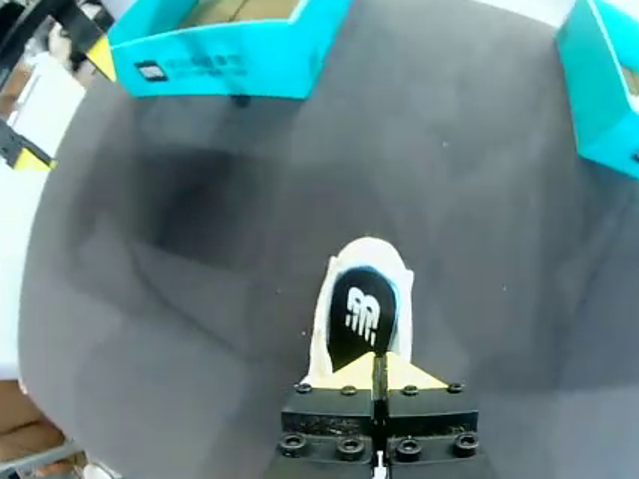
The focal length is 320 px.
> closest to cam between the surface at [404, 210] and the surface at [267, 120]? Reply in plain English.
The surface at [404, 210] and the surface at [267, 120] differ in depth, and the closer of them is the surface at [404, 210].
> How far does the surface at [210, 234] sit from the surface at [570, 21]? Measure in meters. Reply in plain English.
The segment joining the surface at [570, 21] and the surface at [210, 234] has a length of 0.686 metres.
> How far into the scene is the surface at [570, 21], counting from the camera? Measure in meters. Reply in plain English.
The depth of the surface at [570, 21] is 0.319 metres.
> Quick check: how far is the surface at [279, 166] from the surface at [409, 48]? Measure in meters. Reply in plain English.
The segment joining the surface at [279, 166] and the surface at [409, 48] has a length of 0.278 metres.
